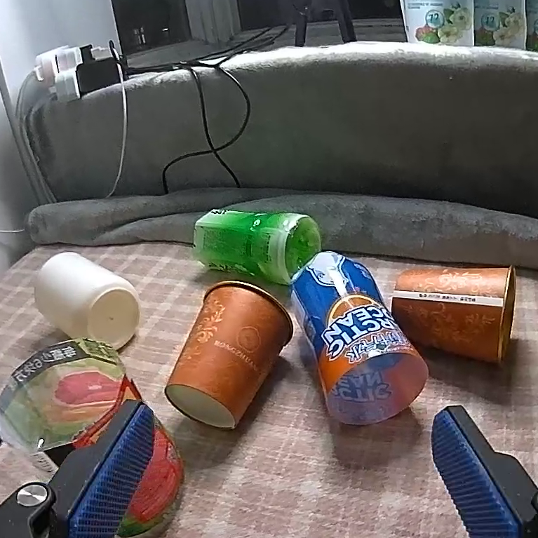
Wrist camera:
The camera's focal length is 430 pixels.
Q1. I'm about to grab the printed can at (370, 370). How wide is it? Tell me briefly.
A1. Probably around 5.4cm.

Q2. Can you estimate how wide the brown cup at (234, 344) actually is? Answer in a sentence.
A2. I'd estimate 5.8cm.

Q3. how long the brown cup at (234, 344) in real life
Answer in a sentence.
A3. My estimate is 9.6cm.

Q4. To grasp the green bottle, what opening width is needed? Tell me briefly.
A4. Just about 5.7cm.

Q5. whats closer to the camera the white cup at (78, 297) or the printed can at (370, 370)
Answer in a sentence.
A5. The printed can sits closer.

